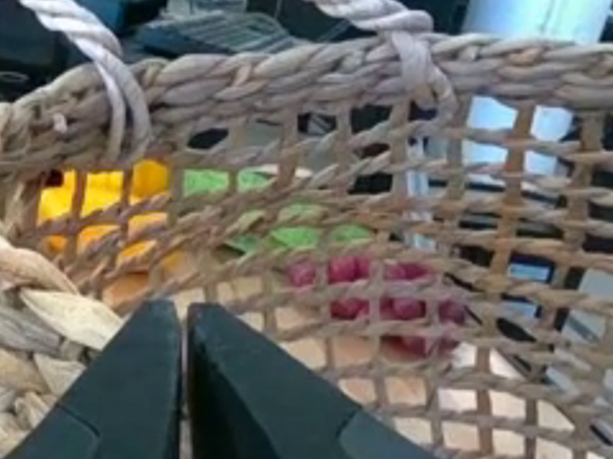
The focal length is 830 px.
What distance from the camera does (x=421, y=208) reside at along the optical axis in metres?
0.308

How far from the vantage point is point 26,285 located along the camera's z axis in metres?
0.133

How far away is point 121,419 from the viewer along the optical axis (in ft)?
0.231

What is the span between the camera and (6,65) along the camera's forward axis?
0.692 metres

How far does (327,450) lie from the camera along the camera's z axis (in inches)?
2.71

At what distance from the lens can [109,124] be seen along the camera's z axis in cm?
23.2

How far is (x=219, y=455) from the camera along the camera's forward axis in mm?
86

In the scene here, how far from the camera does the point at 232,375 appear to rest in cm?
8.4
